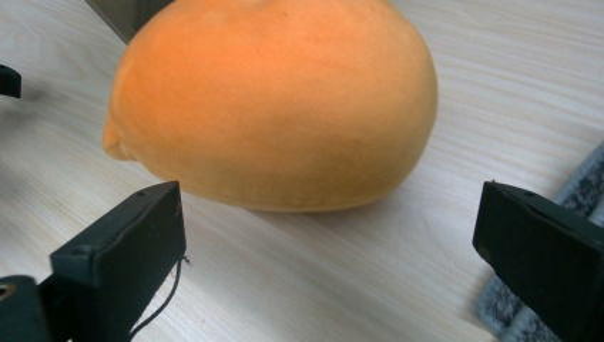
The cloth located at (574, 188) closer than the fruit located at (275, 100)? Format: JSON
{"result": false}
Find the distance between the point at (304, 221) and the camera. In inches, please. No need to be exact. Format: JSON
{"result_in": 7}
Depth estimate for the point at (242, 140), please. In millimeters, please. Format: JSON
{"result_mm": 102}
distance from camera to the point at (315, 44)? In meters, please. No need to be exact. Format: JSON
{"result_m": 0.10}
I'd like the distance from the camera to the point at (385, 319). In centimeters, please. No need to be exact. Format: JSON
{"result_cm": 15}
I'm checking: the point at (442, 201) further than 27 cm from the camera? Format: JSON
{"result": false}
